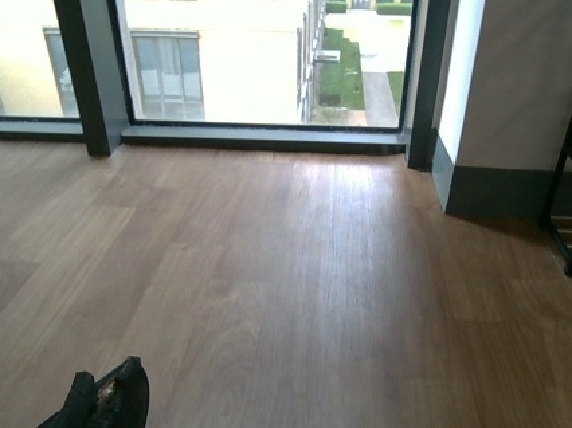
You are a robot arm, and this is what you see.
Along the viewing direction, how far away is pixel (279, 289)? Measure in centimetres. 92.2 centimetres
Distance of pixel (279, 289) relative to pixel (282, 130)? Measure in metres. 0.797 metres
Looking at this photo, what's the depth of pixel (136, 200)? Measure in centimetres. 126.7 centimetres
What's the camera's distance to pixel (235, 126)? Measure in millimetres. 1667 millimetres
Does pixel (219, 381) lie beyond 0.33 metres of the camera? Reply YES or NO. YES
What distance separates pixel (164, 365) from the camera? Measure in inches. 29.9 inches
